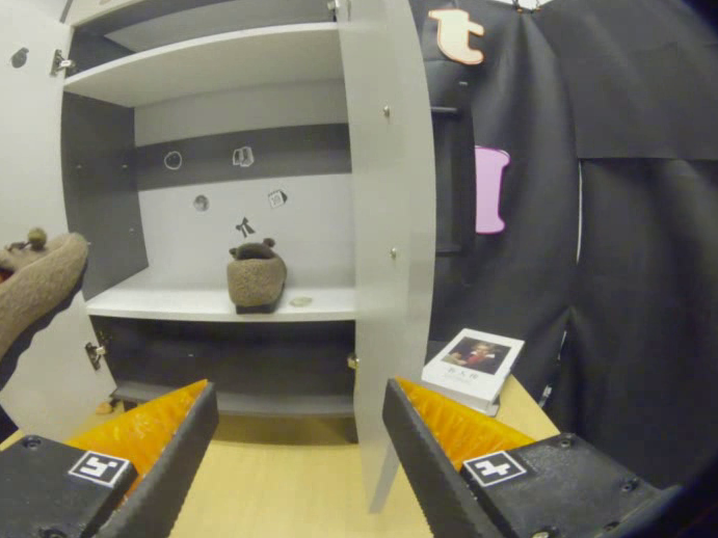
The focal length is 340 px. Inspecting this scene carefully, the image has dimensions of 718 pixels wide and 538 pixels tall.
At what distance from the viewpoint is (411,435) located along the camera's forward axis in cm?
11.0

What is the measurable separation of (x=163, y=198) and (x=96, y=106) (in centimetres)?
29.6

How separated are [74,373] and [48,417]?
107 mm

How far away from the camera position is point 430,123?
0.160 meters

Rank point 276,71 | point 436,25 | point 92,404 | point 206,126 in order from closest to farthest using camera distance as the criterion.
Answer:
point 92,404 → point 276,71 → point 206,126 → point 436,25

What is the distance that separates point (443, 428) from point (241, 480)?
1.730 feet

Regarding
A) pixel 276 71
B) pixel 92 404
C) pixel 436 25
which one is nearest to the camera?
pixel 92 404

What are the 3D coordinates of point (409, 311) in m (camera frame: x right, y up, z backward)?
(0.031, -0.028, -0.195)

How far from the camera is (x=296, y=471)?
0.476 meters

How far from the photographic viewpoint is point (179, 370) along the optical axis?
1.892 feet

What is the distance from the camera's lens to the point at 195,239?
26.62 inches

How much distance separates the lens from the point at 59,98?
299mm

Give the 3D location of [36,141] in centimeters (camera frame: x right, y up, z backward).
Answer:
(-46.5, 21.7, -27.5)

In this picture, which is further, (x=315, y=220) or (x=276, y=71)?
(x=315, y=220)

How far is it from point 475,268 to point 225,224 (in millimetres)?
738

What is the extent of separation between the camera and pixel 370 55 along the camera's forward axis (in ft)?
0.667

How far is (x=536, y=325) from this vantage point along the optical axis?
1055 mm

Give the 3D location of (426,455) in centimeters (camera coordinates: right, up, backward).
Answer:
(2.6, -7.0, -9.4)

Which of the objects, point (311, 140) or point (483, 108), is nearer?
point (311, 140)

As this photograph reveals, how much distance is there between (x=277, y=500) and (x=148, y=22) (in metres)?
1.026

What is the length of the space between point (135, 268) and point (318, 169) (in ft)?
1.561

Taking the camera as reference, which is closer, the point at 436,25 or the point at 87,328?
the point at 87,328

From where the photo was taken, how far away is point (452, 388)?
60.3 centimetres
